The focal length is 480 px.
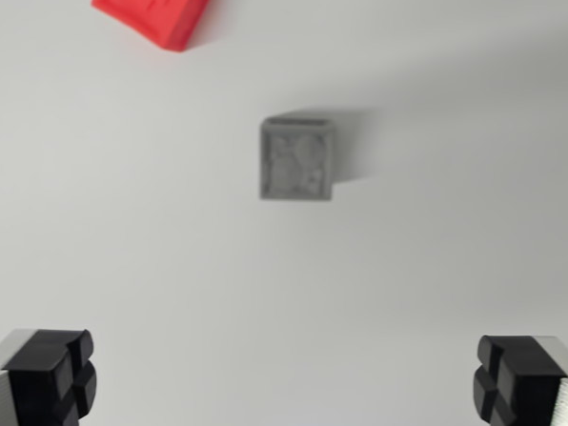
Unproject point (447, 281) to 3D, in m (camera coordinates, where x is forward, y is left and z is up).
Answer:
(0.420, -0.143, -0.060)

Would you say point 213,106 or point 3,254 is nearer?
point 213,106

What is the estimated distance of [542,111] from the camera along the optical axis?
0.38 metres

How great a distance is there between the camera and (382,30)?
36.9 cm

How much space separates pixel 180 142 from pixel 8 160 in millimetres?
143

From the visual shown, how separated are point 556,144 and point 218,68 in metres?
0.28

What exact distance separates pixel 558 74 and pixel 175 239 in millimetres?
336

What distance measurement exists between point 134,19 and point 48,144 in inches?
5.51

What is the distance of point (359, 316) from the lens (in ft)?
1.42

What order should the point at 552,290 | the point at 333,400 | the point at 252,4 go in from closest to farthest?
the point at 252,4 < the point at 552,290 < the point at 333,400

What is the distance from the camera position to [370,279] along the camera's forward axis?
16.63 inches

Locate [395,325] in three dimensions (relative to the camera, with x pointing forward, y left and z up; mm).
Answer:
(433, -101, -102)

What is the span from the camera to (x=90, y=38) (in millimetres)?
378

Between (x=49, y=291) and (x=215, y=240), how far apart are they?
157 millimetres

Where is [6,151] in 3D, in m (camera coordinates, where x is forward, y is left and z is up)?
(0.403, 0.227, 0.051)

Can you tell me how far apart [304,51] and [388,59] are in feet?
0.21

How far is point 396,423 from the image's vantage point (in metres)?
0.46

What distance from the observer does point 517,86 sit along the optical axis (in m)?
0.38

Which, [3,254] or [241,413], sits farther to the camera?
[241,413]

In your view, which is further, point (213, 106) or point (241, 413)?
point (241, 413)

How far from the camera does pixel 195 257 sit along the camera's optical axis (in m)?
0.42

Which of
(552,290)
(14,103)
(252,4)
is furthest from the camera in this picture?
(552,290)

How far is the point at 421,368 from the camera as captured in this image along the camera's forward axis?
44.3 centimetres
